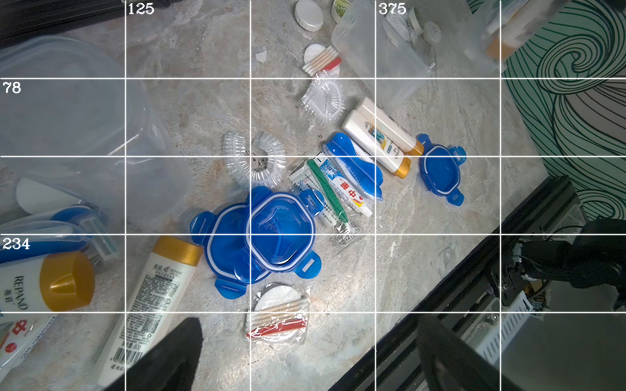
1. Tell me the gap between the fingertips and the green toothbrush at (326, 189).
20.5 centimeters
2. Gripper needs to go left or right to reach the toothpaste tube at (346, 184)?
right
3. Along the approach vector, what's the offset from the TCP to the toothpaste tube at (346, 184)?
21.5 centimeters
